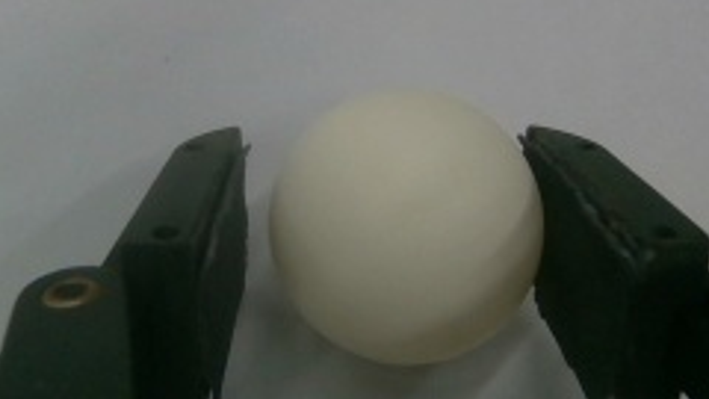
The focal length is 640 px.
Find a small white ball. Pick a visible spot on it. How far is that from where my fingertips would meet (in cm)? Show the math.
Where the fingertips would meet: at (374, 182), depth ≈ 11.4 cm
Small white ball: at (409, 220), depth ≈ 7.1 cm
Forward = object depth − fingertip depth = 7.1 − 11.4 = -4.3 cm
Right of the fingertips ≈ 0.0 cm
Down from the fingertips ≈ 0.1 cm
Total distance = √(forward² + right² + down²) = √((-4.3)² + 0.0² + 0.1²) = 4.3 cm
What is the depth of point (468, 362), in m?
0.11
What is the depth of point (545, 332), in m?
0.11
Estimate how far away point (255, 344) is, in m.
0.10
